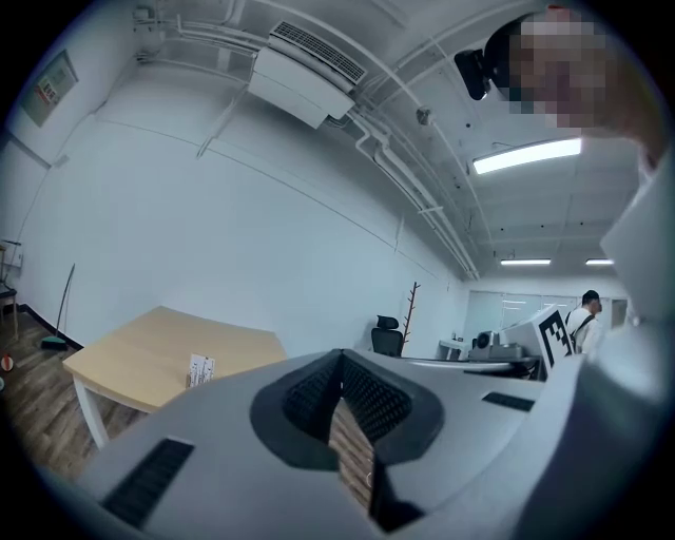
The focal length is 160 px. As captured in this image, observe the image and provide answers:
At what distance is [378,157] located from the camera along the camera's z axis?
1446mm

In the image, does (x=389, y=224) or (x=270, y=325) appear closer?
(x=270, y=325)

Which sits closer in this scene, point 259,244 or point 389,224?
point 259,244

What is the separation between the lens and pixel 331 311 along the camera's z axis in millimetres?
1623

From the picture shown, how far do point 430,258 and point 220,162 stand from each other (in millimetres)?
3408

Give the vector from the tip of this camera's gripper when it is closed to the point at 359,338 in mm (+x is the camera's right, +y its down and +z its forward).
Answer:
(242, 774, 1723)

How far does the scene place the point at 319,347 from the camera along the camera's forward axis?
60.58 inches

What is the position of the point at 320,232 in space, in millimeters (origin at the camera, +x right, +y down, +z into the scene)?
(-182, -372, 1555)

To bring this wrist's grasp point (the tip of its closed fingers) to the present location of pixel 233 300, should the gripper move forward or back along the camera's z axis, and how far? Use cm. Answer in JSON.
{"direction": "forward", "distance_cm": 101.8}

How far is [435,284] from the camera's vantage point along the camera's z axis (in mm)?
2950

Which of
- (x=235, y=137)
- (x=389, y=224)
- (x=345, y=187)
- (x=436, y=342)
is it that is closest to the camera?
(x=235, y=137)

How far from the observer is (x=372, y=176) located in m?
1.983

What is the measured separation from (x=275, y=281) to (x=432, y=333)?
3292 mm

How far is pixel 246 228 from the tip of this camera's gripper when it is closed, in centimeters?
137.4

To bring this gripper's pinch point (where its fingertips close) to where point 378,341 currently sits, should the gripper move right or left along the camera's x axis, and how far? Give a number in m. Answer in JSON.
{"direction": "right", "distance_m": 0.432}

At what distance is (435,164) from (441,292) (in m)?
2.574

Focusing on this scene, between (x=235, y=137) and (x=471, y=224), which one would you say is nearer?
(x=235, y=137)

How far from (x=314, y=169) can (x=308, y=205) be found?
43.6 centimetres

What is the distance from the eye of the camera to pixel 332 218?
64.40 inches

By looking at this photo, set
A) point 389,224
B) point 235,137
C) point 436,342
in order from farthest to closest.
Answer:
1. point 436,342
2. point 389,224
3. point 235,137

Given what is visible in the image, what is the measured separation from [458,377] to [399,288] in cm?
235.4

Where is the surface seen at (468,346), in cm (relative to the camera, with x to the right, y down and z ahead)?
(302.7, 178.4, 288.0)

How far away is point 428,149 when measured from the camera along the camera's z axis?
1.844 metres

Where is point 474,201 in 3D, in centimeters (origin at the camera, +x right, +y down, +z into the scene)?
(271.5, -136.3, 247.9)

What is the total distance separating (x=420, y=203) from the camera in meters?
1.917

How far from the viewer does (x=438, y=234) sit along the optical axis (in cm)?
243.6

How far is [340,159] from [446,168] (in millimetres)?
1872
